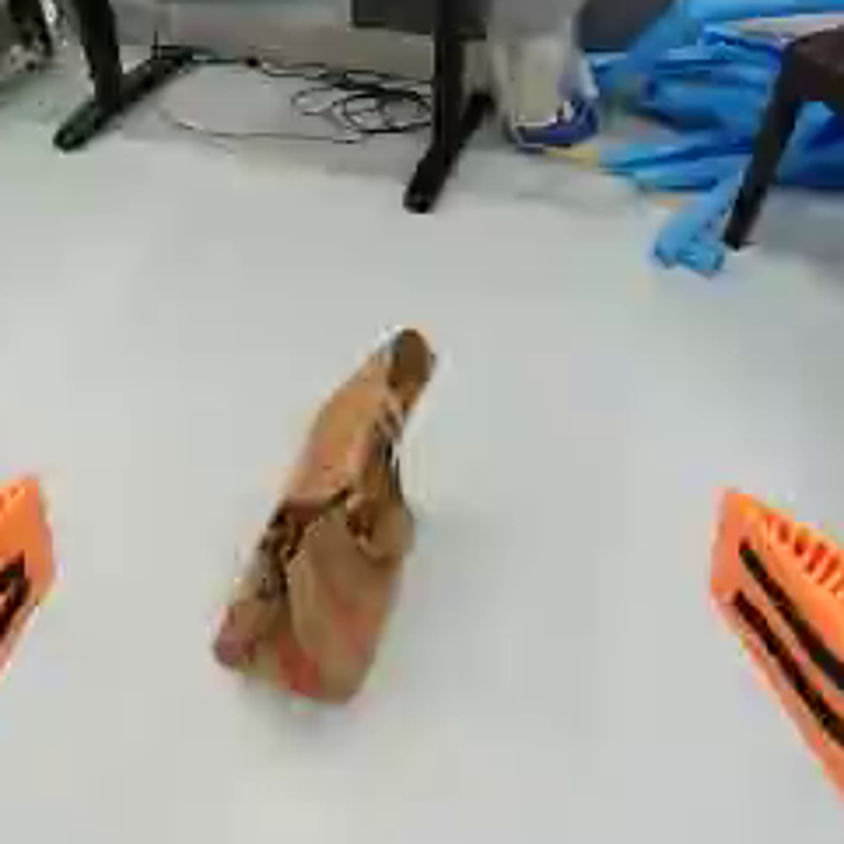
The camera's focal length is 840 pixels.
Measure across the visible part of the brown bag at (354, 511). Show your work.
Real span: about 46.2 cm
Edge pixels: (276, 686), (430, 341)
Span in the image = sqrt((430 - 276)^2 + (686 - 341)^2) = 378 px
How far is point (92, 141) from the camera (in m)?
2.016
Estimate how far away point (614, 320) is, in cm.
154.7
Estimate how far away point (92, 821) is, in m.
0.909
